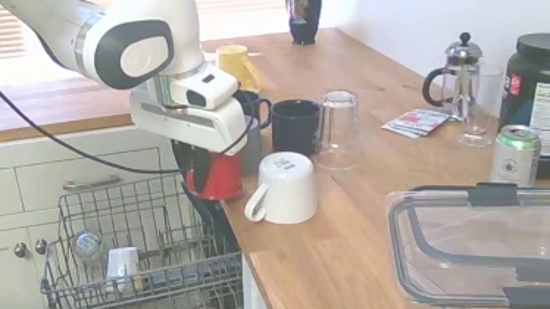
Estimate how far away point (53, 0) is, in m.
0.751
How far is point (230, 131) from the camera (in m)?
0.793
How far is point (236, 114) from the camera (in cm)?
80.1
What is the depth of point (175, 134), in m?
0.868
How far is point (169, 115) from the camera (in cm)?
85.6
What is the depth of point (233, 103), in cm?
80.1
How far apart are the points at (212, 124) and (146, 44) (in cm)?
16.1
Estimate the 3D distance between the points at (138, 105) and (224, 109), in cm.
16.5
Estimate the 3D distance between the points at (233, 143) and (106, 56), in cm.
21.8
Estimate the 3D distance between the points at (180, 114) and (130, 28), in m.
0.183
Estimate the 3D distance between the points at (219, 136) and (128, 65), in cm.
17.6
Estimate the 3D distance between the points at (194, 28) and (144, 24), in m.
0.086
